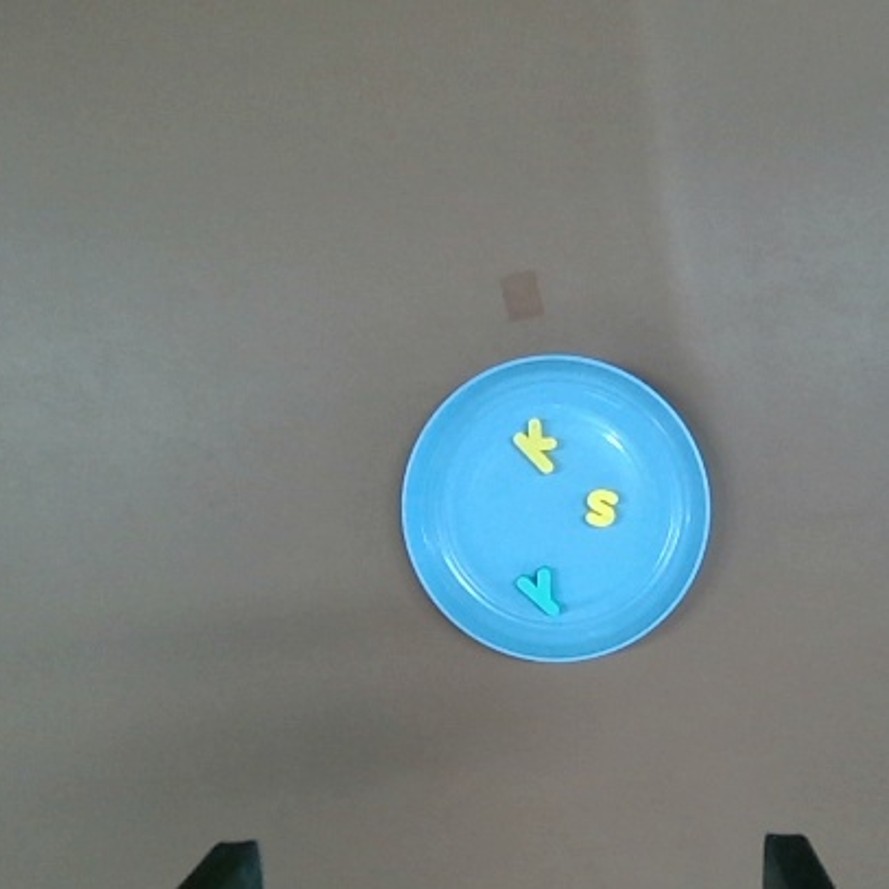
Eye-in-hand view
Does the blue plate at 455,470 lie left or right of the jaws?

Left.

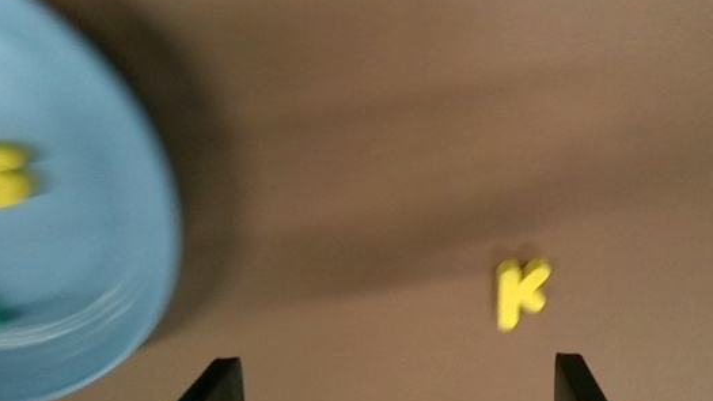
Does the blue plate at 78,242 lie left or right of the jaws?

Left.

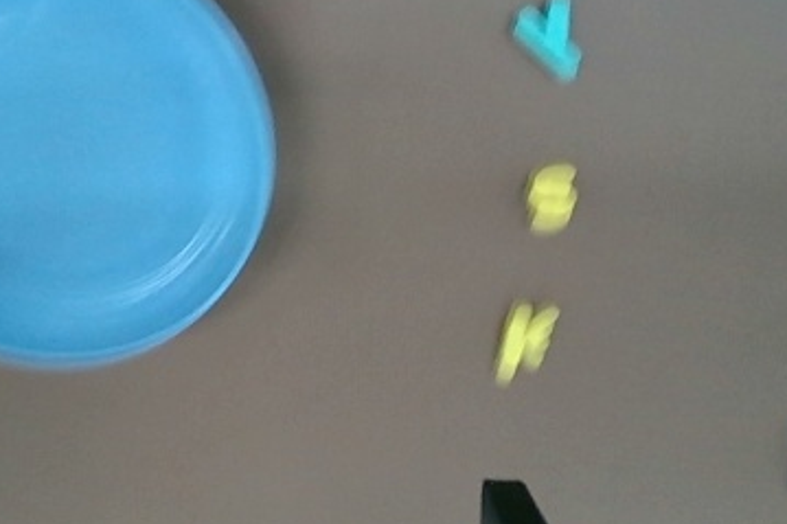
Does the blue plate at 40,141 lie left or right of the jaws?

Left.

